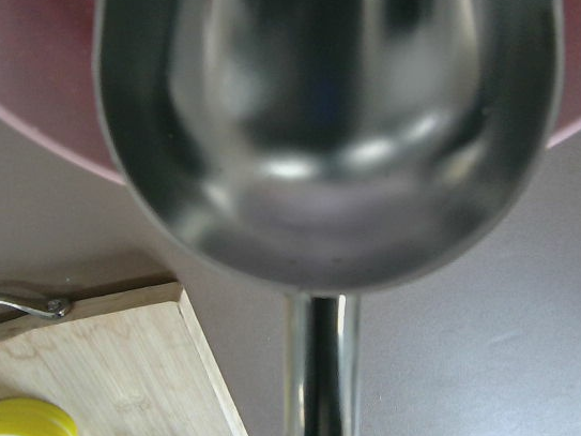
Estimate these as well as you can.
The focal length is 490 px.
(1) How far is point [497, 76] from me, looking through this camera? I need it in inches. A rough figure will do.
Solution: That's 4 in.
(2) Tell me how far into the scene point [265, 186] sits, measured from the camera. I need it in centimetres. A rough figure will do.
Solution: Around 11 cm.
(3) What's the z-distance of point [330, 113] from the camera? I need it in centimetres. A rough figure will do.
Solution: Depth: 11 cm.
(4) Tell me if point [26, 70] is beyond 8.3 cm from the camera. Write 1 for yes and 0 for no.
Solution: 1
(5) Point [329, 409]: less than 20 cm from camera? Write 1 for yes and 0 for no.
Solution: 1
